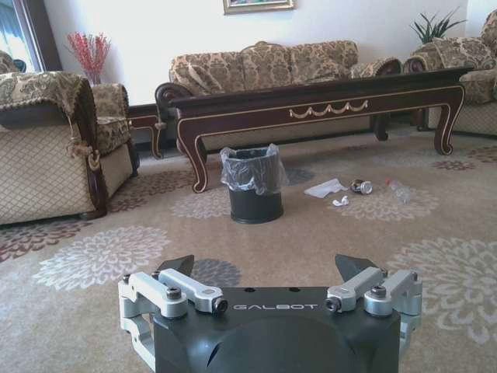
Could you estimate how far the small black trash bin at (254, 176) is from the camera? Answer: 117 cm
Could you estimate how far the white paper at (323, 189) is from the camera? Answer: 149 cm
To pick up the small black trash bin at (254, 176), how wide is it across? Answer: 24 cm
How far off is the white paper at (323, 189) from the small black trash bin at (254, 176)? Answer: 47 cm
